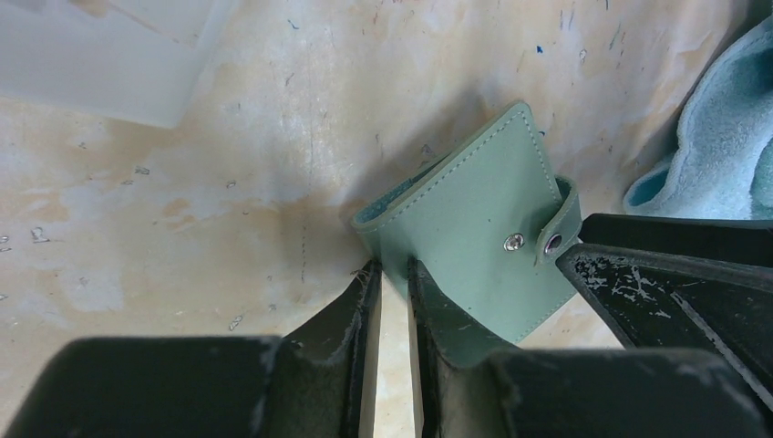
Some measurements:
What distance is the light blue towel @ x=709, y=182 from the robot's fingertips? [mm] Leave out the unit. 177
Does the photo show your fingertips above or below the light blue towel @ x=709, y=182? below
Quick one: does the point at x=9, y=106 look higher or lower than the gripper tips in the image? higher
